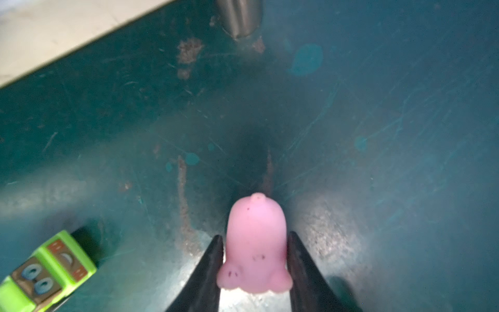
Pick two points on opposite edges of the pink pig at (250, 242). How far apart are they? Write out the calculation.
Real size ≈ 2.8 cm
Edges: (226, 238), (286, 248)
Size in the image = √((286 - 226)² + (248 - 238)²) = 61 px
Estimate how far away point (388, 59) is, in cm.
9.7
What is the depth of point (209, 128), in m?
0.104
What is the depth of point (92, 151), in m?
0.108
